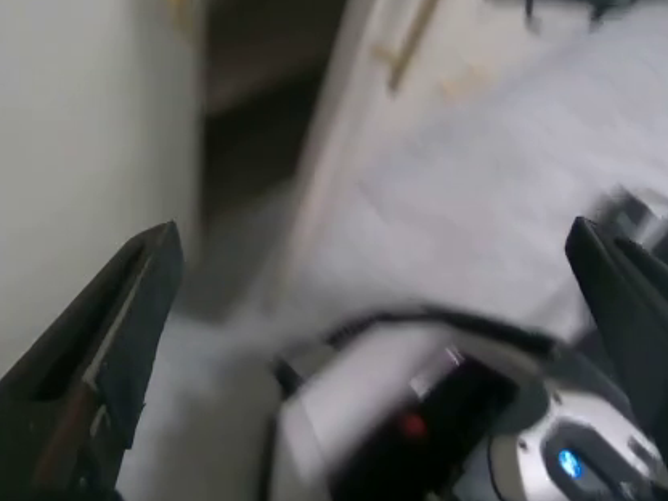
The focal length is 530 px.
How far is the spot at pixel [336, 138] from the spot at pixel [505, 386], in cm? No need to be exact. Spell it out.
forty-four centimetres
The spot at pixel [118, 230] further away than the spot at pixel [187, 36]? True or false?
true
Please tell me the depth of the spot at pixel [627, 474] as seen from the camera. [cm] No need to be exact. Spell it out.
forty-four centimetres
From this vantage point, how far off is the spot at pixel [228, 262], in cm? No need to be exact. Spell it out.
eighty-nine centimetres
